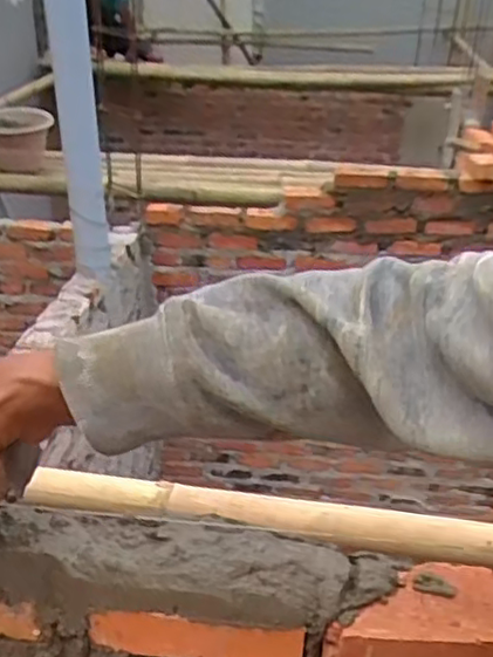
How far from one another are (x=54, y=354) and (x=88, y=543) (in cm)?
16.8

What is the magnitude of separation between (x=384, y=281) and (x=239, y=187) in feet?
8.509

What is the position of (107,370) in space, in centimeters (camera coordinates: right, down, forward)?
(-7.8, 2.4, 41.7)

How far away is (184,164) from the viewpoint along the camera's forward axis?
9.497ft

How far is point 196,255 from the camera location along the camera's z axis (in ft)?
8.768

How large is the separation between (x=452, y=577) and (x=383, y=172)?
80.23 inches

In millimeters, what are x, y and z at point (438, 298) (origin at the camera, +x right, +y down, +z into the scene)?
(92, -14, 361)

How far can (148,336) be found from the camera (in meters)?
0.416

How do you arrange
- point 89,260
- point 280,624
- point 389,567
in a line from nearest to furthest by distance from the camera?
point 280,624, point 389,567, point 89,260

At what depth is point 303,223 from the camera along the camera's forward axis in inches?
98.22

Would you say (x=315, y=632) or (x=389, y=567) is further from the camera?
(x=389, y=567)

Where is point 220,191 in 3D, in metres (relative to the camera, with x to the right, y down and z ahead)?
(-0.097, -0.501, 2.918)

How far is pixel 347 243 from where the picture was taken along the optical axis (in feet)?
8.340

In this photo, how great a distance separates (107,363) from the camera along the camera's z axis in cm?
41.7

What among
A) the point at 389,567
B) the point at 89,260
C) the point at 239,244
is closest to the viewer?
the point at 389,567

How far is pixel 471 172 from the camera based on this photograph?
7.575 ft

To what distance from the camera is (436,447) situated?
34.0 cm

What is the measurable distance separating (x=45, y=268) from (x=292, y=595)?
2.476 m

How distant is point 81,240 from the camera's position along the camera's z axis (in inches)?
87.09

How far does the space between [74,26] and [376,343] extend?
1992 millimetres

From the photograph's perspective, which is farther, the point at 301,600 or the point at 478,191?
the point at 478,191

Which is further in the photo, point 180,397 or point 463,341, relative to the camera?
point 180,397

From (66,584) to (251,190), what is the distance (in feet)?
8.290
